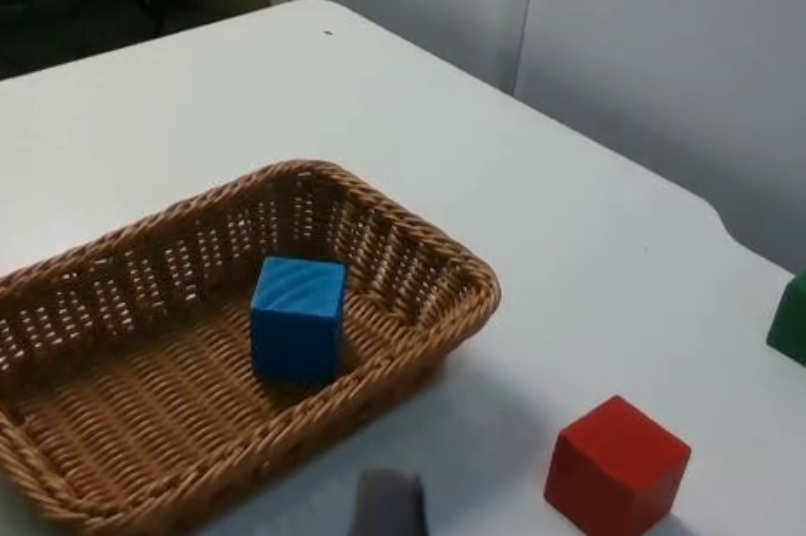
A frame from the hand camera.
If this image were projected onto a thin screen and watched from behind the screen, would the blue cube at 296,298 appear to the right or left of the red cube at 618,465? -> right
After swapping the red cube at 618,465 with the blue cube at 296,298, is the blue cube at 296,298 on the right or left side of the red cube at 618,465, as seen by the camera? -> right
From one position equally far from both, which of the red cube at 618,465 or the basket at 96,364 would still fit entirely in the frame at a tighter zoom? -> the red cube
Is it false that the basket at 96,364 is bigger than the blue cube at 296,298 in real life? -> no
Is a small rightward camera yaw a good way to centre the basket at 96,364? -> no
